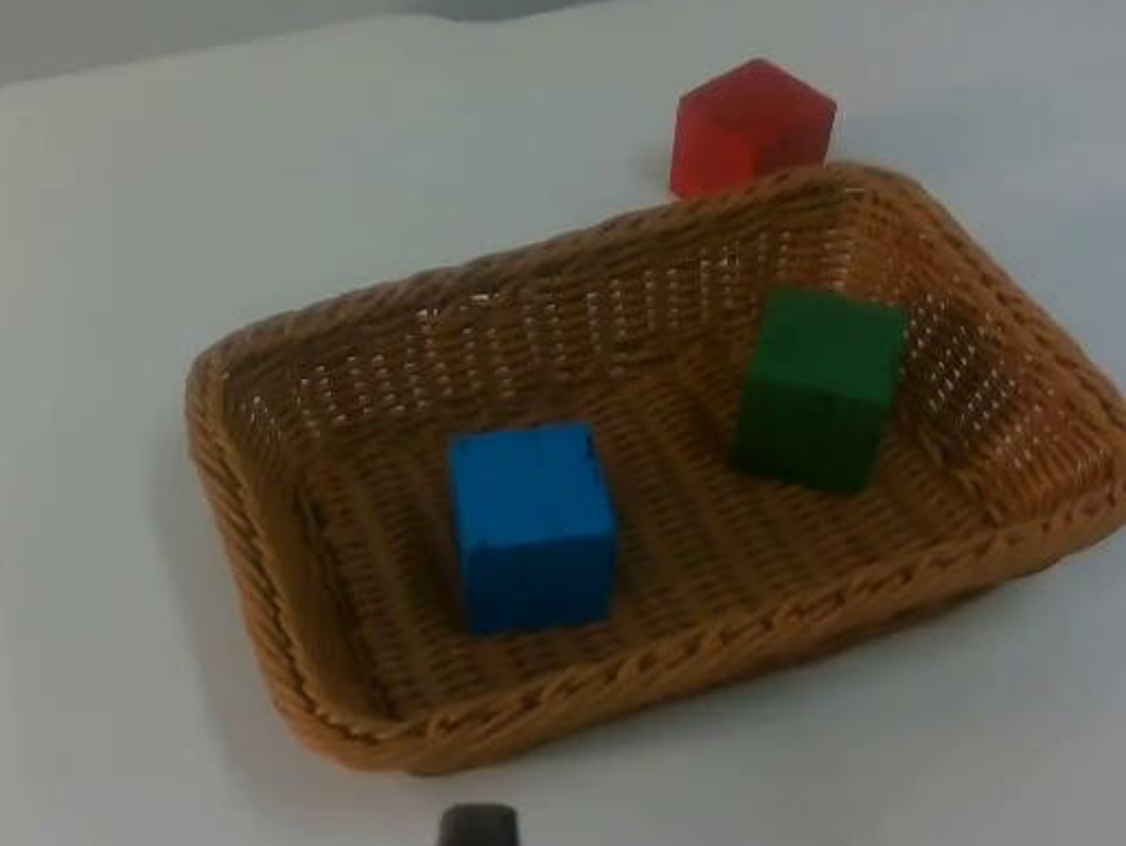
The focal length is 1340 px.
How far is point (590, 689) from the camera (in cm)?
38.8
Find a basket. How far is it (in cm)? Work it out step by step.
Position in the image: (217, 483)
Edge pixels: (238, 591), (1025, 295)
Size in pixels = sqrt((1025 - 238)^2 + (591 - 295)^2) = 841 px
Real size: about 29.4 cm
Distance from the camera = focal length * real size / size in pixels = 1340 * 29.4 / 841 = 46.8 cm
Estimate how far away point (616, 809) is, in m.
0.431
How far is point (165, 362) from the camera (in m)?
0.574
